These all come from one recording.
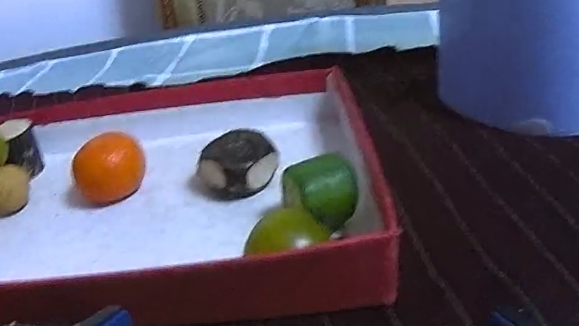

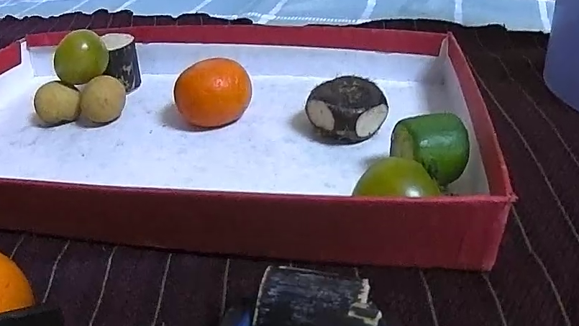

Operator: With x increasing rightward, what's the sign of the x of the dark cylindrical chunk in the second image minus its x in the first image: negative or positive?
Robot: Positive.
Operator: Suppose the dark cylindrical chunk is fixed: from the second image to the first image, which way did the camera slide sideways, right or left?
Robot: Right.
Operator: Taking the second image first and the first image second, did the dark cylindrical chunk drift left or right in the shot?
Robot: Left.
